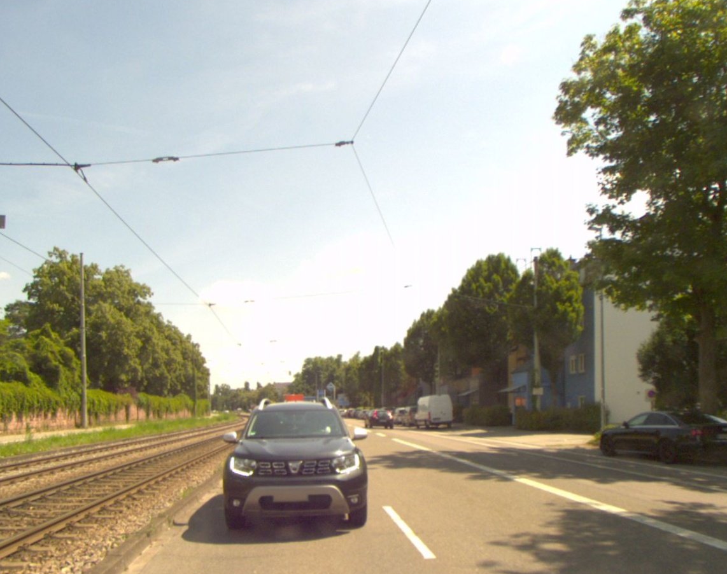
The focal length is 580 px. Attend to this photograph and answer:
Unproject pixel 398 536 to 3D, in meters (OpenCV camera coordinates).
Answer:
(0.45, 3.11, 6.87)

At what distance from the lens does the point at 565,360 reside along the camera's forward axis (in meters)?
40.9

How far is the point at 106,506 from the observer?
8.36 m

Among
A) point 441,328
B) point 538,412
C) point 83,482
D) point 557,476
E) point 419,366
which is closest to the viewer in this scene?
point 83,482

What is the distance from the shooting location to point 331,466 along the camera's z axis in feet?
21.9

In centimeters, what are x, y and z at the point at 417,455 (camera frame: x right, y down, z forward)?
(169, 530, 1777)

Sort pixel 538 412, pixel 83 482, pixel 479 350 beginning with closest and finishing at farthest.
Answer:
pixel 83 482, pixel 538 412, pixel 479 350

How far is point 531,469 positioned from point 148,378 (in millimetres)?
57167

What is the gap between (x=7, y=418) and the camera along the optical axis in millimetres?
25865

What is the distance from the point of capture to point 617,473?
13.9 metres

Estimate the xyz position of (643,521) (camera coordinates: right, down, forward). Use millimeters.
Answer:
(3750, 3158, 7688)

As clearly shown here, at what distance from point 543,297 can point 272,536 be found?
32.3 metres

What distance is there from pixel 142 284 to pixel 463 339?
4012 cm

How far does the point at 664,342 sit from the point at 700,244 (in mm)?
8332

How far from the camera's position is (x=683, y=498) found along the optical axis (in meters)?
10.1

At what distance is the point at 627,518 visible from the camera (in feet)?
25.7

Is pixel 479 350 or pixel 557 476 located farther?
pixel 479 350

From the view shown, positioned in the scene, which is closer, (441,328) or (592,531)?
(592,531)

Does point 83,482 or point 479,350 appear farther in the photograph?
point 479,350

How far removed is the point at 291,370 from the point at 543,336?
3585 centimetres

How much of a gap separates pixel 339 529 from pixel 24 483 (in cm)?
842

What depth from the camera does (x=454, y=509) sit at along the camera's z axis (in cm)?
860

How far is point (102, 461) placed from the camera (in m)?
16.3
